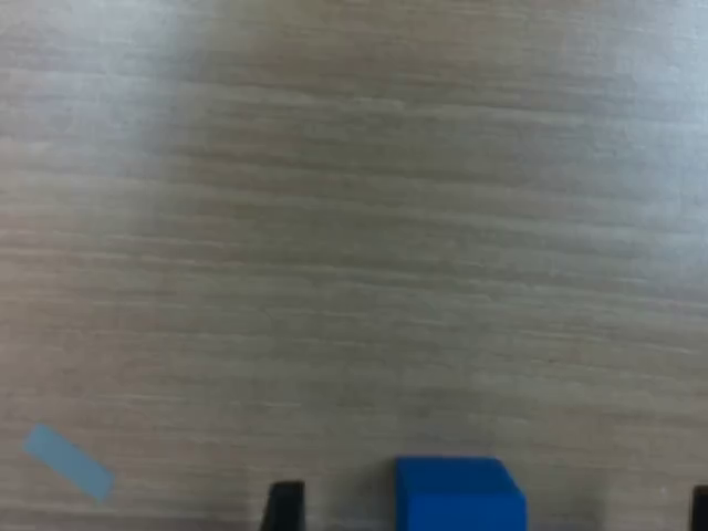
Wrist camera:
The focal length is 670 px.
(1) What's the straight distance from the surface at column 626, row 271 over to the surface at column 173, row 493? No need to be exact. Tell me briefly.
Solution: Roughly 0.13 metres.
(2) What's the depth of the surface at column 544, row 21 in this frame? No need to be exact. Tell me briefly.
Solution: I'd say 0.17 metres.
(3) In the actual world, the surface at column 594, row 120 is how far from the surface at column 105, row 175? No need to be exact. Tell me briefly.
Solution: approx 0.12 metres
(4) How far does the surface at column 342, row 329 sit from the surface at column 621, row 447? No need to be exact. Tell me briefly.
Solution: Best guess: 0.08 metres.
(5) camera to the surface at column 342, row 329 distance pls
No need to be exact. Tell me briefly.
Solution: 0.17 metres.
(6) Depth to the surface at column 173, row 493, please. No need to be exact. Tell me briefly.
Solution: Estimated at 0.17 metres.
